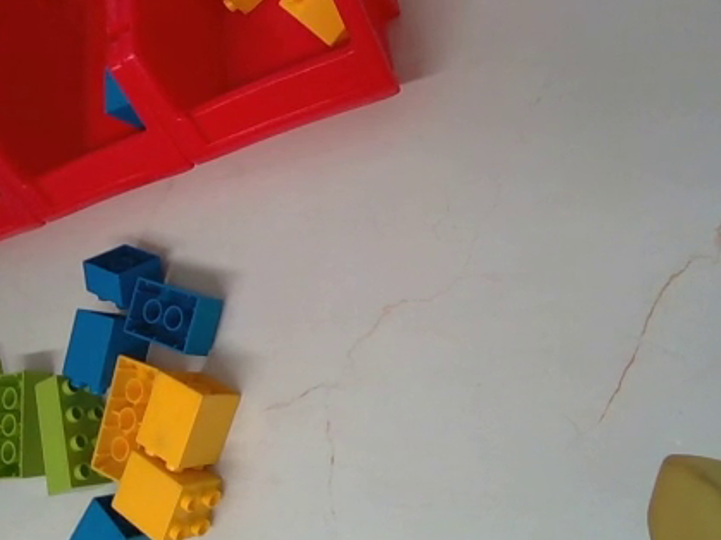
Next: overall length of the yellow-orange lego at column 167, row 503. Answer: Probably 4.8 cm.
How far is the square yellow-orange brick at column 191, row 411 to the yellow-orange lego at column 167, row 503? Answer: That's roughly 4.5 cm.
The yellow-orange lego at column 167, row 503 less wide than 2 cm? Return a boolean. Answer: False
